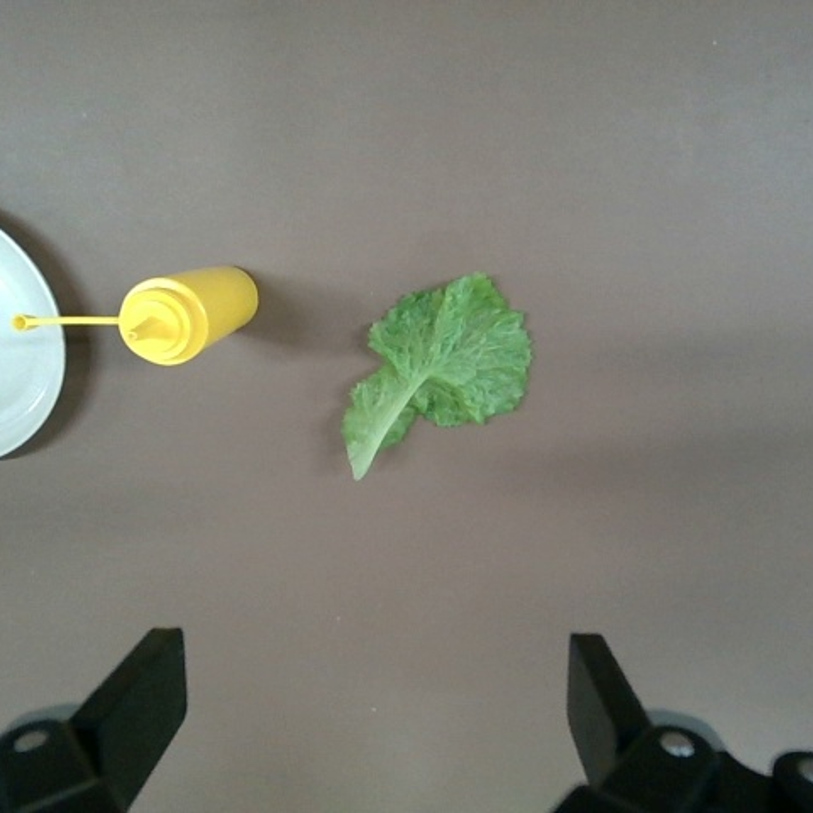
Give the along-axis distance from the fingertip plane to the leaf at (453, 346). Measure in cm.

33.2

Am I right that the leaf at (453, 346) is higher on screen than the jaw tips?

yes

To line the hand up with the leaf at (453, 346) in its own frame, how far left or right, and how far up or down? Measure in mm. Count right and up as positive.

+34, +68

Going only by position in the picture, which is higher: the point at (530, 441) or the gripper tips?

the point at (530, 441)

